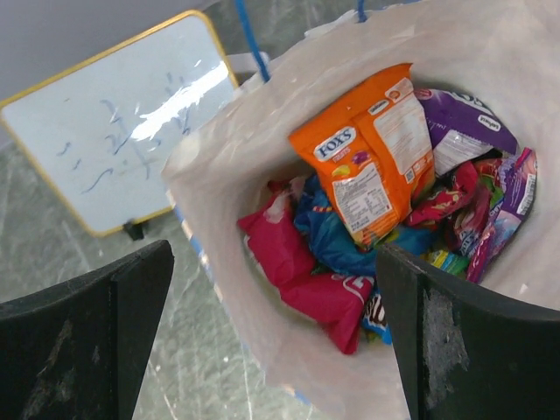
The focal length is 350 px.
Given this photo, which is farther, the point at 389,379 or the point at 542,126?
the point at 542,126

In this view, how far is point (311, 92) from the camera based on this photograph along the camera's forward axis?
278 millimetres

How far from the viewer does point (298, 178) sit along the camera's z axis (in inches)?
14.93

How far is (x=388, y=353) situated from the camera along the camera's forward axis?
0.298 metres

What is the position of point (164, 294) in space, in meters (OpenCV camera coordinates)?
(-0.050, 0.035, 0.140)

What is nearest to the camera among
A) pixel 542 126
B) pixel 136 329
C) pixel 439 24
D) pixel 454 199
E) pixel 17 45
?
pixel 136 329

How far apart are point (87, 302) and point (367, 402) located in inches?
8.50

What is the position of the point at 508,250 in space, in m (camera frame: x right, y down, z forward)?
(0.203, 0.039, 0.311)

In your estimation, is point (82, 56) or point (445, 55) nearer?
point (445, 55)

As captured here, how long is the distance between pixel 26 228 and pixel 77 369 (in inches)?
24.73

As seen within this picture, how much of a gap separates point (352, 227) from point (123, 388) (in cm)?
27.1

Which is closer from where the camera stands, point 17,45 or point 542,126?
point 542,126

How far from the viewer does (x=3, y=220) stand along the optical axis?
585 mm

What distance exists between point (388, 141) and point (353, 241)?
0.108 meters

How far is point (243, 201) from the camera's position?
1.261 feet

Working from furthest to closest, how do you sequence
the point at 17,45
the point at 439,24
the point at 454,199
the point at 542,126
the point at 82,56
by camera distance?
1. the point at 82,56
2. the point at 17,45
3. the point at 454,199
4. the point at 542,126
5. the point at 439,24

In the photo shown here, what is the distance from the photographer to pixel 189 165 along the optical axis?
9.77 inches

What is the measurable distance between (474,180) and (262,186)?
0.770ft

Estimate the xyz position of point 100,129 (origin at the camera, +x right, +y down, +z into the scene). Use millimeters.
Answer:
(-238, -99, 437)

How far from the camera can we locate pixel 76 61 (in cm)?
50.9

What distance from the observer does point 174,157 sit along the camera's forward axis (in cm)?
23.6

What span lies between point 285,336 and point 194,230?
14.8cm

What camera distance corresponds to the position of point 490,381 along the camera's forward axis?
0.221ft
